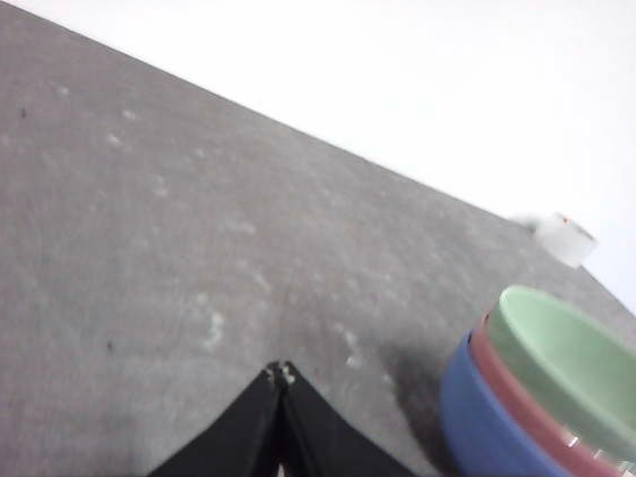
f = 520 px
> To blur out the part of the green bowl at column 571, row 365 for privacy, which half of the image should I blur, left or right?
Right.
> A person stands in front of the camera, facing it. Which of their hands, left or right, is farther from the green bowl at column 571, row 365?
Right.
> If a hook dragged the blue bowl at column 488, row 444 horizontally until it lined up with the picture's centre, would it move right or left?
Left.
